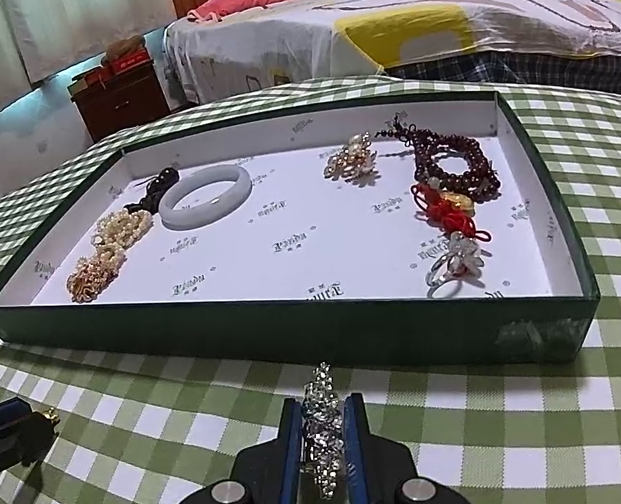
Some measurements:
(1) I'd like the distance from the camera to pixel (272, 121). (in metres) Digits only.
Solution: 0.321
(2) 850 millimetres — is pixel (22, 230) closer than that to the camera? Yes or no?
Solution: Yes.
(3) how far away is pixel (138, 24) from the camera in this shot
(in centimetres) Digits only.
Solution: 198.7
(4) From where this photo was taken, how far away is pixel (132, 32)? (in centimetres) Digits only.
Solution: 199.5
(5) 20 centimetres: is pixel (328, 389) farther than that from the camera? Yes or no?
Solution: No.
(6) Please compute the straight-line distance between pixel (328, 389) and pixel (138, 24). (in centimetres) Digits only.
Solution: 250.9
